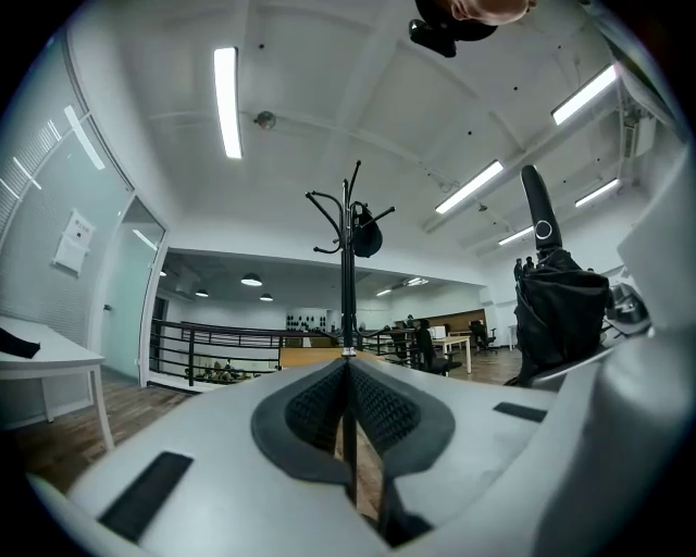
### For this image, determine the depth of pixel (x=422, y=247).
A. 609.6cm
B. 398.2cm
B

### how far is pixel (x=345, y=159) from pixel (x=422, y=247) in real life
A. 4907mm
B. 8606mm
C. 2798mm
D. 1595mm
C

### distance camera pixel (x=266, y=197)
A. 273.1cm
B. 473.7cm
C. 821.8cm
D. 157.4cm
A

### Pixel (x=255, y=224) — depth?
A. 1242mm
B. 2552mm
B

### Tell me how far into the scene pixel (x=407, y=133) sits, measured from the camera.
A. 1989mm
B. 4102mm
A

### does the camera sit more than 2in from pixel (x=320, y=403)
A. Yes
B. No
A

